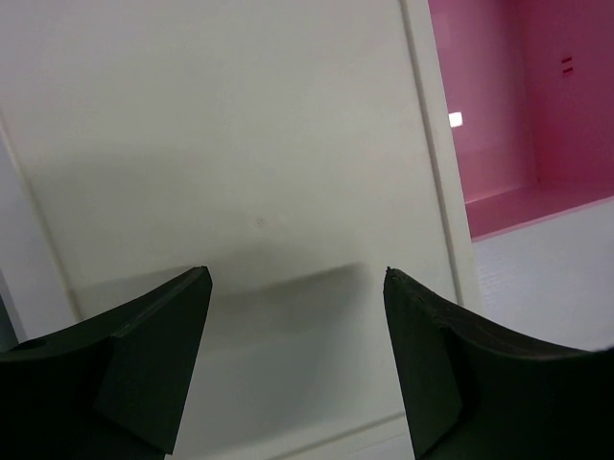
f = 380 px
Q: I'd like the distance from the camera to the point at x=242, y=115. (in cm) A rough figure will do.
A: 15 centimeters
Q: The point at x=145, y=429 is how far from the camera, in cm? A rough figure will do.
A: 9 centimeters
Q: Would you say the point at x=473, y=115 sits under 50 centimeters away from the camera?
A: yes
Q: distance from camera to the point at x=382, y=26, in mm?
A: 151 millimeters
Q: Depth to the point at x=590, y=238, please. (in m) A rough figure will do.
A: 0.36 meters
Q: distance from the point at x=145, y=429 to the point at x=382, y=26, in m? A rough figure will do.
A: 0.16 meters
